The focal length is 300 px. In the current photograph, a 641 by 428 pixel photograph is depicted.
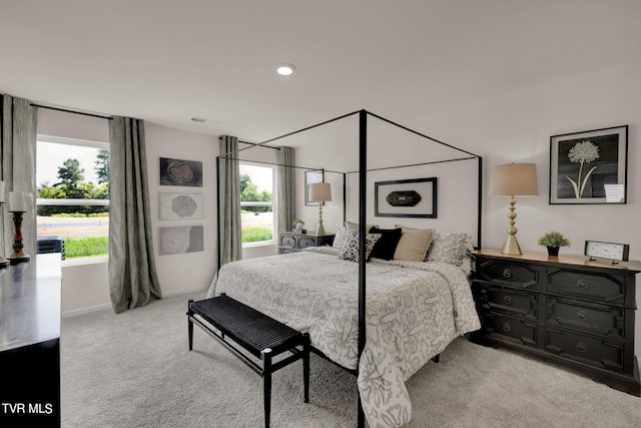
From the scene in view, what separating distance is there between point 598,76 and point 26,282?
14.3ft

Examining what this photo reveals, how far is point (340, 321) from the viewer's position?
186 centimetres

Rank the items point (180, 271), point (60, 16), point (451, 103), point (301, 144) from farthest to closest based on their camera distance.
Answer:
1. point (301, 144)
2. point (180, 271)
3. point (451, 103)
4. point (60, 16)

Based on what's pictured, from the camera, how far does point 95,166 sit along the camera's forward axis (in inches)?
149

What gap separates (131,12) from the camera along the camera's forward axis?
1.75 m

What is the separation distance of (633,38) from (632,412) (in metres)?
2.49

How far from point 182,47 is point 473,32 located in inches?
79.2

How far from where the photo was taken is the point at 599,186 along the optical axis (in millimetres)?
2525

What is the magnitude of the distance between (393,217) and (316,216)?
1571 mm

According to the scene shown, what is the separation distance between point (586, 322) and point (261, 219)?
451cm

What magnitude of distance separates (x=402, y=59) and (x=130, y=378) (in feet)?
10.6

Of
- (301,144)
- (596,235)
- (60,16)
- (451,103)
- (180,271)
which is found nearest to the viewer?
(60,16)

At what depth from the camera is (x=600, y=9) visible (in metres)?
1.75

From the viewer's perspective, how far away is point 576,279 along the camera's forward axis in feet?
7.54

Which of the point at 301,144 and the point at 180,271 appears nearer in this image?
the point at 180,271

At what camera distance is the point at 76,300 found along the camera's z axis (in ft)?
11.8

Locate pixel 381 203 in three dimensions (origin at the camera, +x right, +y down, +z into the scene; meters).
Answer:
(0.86, -0.14, 4.21)

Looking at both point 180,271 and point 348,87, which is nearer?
point 348,87

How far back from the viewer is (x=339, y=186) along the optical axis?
487 cm

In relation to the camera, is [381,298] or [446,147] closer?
[381,298]

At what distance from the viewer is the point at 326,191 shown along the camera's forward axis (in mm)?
4707

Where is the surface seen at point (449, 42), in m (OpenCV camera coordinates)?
(0.90, -1.20, 2.07)

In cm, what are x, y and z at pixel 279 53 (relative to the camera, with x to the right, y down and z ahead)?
(-31, -120, 222)
